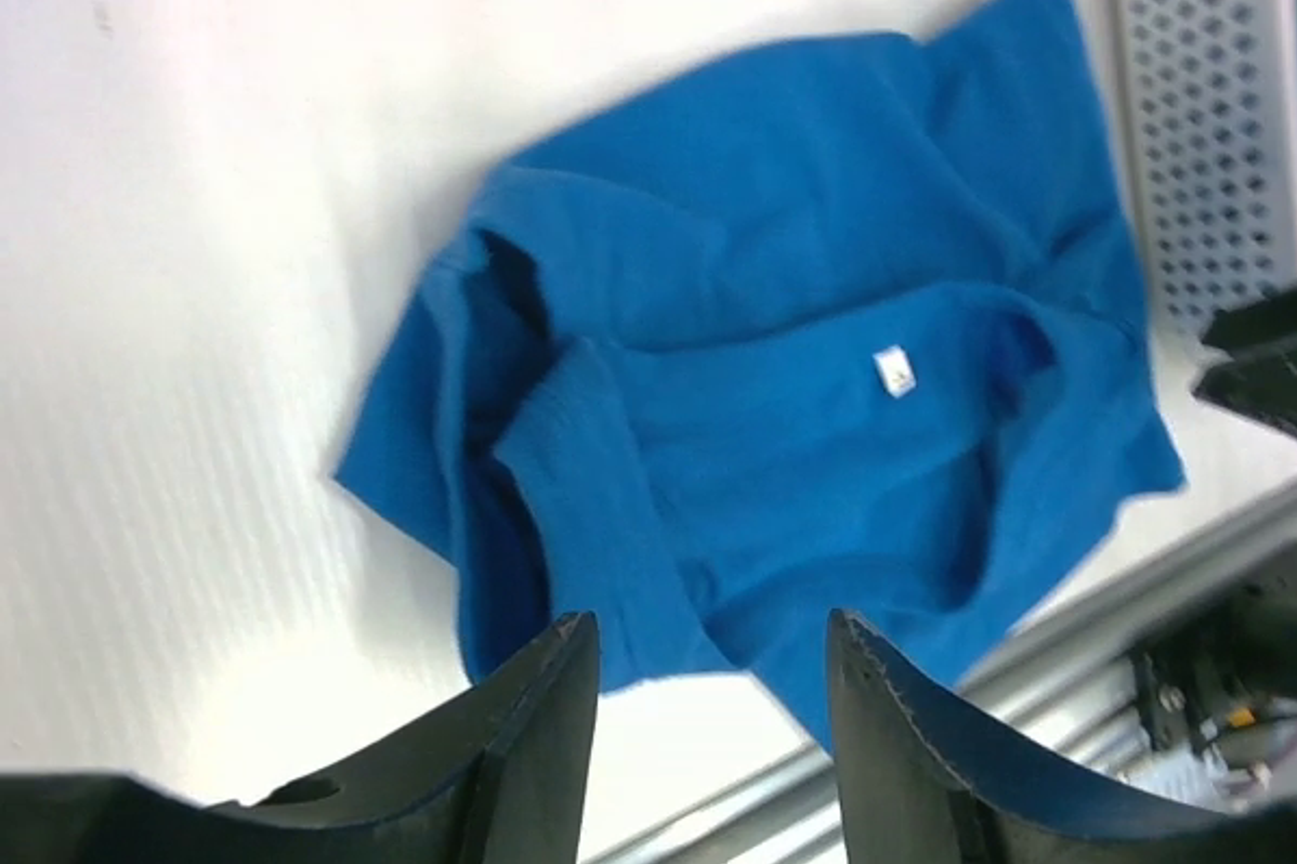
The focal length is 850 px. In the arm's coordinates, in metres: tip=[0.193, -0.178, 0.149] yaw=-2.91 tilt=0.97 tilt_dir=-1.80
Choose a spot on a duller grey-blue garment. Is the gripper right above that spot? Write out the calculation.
Duller grey-blue garment: at (771, 349)
Spot straight below the gripper: (514, 575)
Gap right in the picture ≈ 0.094 m
Gap up in the picture ≈ 0.070 m
Picture right, in the arm's axes = (cos(yaw), sin(yaw)) = (cos(-2.91), sin(-2.91)) = (-0.973, -0.230)
Picture up, in the arm's axes = (-sin(yaw), cos(yaw)) = (0.230, -0.973)
Move = gap right × picture right + gap up × picture up = 0.094 × (-0.973, -0.230) + 0.070 × (0.230, -0.973) = (-0.075, -0.090) m
Goal = tip + move = (0.193, -0.178) + (-0.075, -0.090) = (0.118, -0.268) m
Distance to move = √((-0.075)² + (-0.090)²) = 0.117 m
Lined up (within 0.02 m)? 0.117 ≥ 0.02, so no
